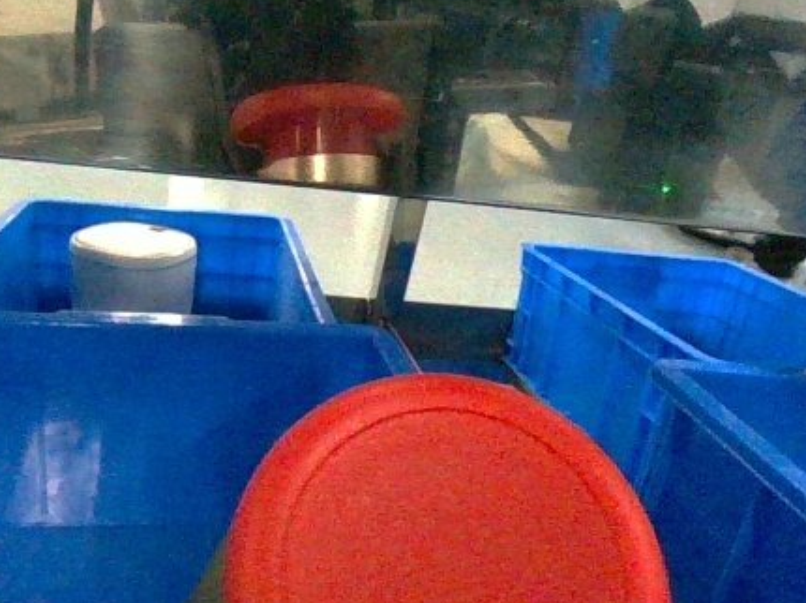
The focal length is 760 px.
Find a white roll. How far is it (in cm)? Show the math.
Pixel: (132, 266)
Edge pixels: (71, 265), (195, 268)
Span in pixels = √((195 - 71)² + (268 - 265)²) = 124 px
True span ≈ 13.7 cm
Depth = focal length · true span / span in pixels = 760 · 13.7 / 124 = 84.0 cm
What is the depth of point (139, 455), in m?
0.568
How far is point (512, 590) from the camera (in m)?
0.063
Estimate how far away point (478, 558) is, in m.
0.064
